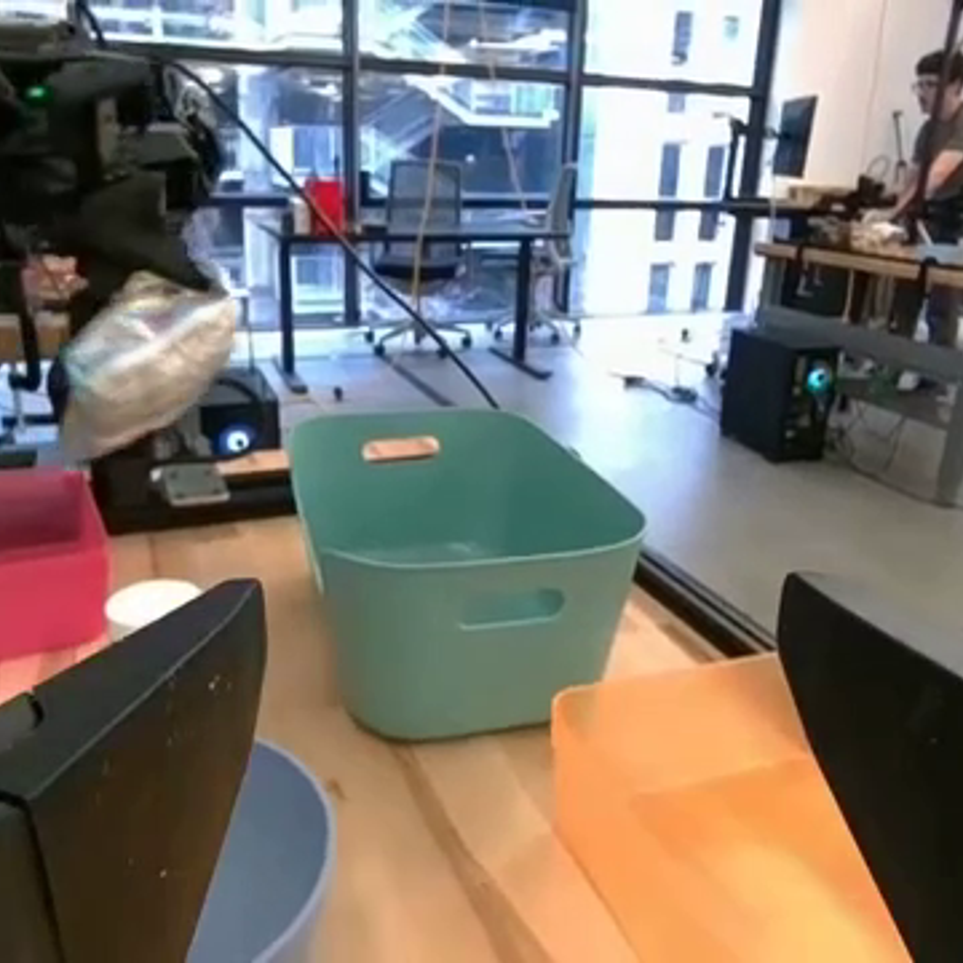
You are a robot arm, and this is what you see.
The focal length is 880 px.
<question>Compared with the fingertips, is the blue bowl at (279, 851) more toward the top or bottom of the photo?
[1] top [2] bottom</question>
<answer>[2]</answer>
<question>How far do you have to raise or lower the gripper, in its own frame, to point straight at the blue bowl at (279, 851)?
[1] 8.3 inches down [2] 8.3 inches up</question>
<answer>[1]</answer>
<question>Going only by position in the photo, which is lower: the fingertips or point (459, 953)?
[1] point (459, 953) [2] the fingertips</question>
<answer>[1]</answer>
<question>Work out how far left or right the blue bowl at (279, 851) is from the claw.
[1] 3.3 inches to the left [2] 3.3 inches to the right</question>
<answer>[1]</answer>
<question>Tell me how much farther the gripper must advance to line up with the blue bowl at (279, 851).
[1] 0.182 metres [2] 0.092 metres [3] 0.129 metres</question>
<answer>[1]</answer>
